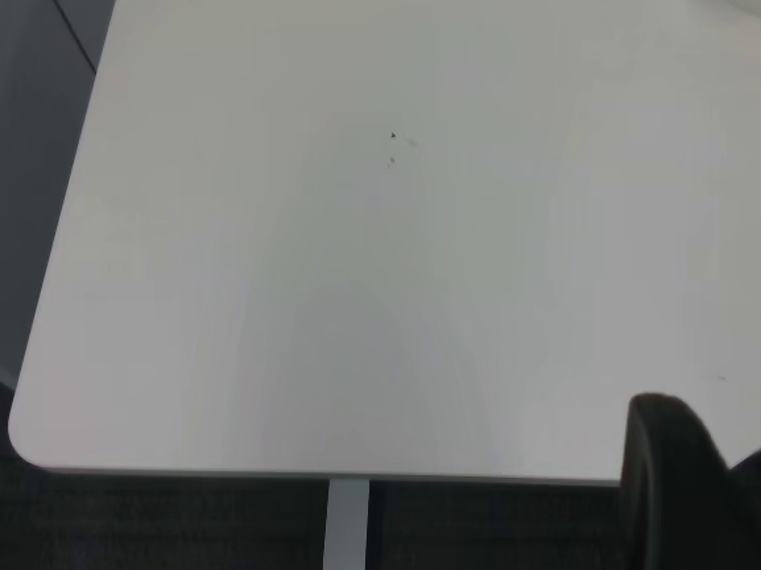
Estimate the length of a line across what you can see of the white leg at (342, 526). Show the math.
Actual size ≈ 5.9 cm
Opposite edges: (326, 526), (365, 528)
Size in the image = √((365 - 326)² + (528 - 526)²) = 39 px
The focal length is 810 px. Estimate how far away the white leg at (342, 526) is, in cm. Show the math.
Distance from the camera = focal length · actual size / size in the image = 810 · 5.9 / 39 = 122.5 cm
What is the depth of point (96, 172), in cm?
54.8
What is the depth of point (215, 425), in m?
0.47
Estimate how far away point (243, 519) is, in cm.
124.3
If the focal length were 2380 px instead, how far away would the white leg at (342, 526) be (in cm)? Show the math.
Distance from the camera = focal length · actual size / size in the image = 2380 · 5.9 / 39 = 360.1 cm
